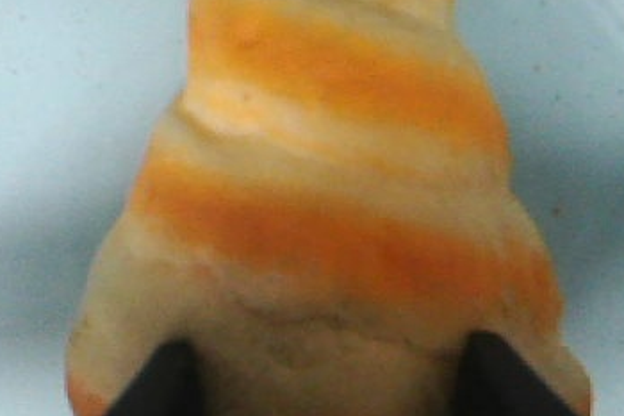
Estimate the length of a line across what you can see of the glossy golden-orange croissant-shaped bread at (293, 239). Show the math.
True span ≈ 6.2 cm
Opposite edges: (84, 308), (508, 170)
Span in the image = √((508 − 84)² + (308 − 170)²) = 446 px
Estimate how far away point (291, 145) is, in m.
0.113
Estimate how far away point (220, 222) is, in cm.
10.9
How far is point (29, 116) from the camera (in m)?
0.147
